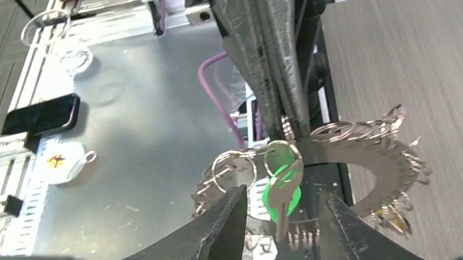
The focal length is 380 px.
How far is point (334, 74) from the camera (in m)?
0.615
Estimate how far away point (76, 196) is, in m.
0.576
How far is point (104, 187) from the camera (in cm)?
57.6
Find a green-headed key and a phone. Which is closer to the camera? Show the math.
Green-headed key: pixel (283, 184), depth: about 17.2 cm
Phone: pixel (40, 117), depth: about 65.4 cm
Compare the depths: 17.2 < 65.4
Closer: green-headed key
